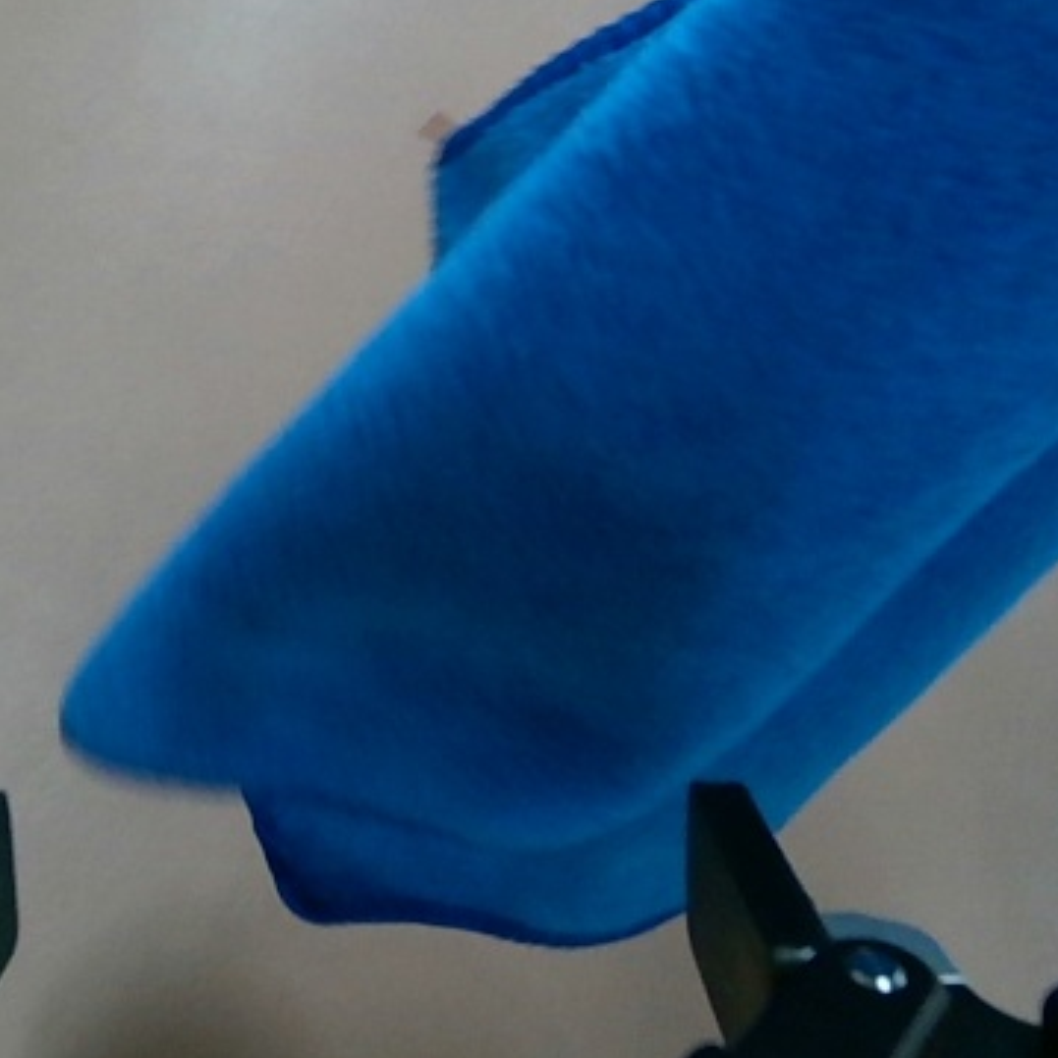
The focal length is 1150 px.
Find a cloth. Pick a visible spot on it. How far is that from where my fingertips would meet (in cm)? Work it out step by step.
Where the fingertips would meet: pixel (355, 810), depth ≈ 16.4 cm
Cloth: pixel (862, 337), depth ≈ 15.6 cm
Forward = object depth − fingertip depth = 15.6 − 16.4 = -0.8 cm
Right of the fingertips ≈ 7.0 cm
Down from the fingertips ≈ -6.8 cm
Total distance = √(forward² + right² + down²) = √((-0.8)² + 7.0² + (-6.8)²) = 9.8 cm
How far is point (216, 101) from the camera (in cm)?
52.9
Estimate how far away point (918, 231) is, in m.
0.151
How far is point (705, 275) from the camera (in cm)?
15.6
